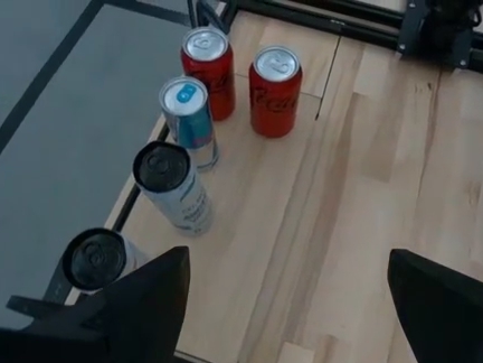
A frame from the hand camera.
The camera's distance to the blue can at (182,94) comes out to 16 inches.
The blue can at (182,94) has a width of 2 inches.
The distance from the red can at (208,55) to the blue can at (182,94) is 3 inches.
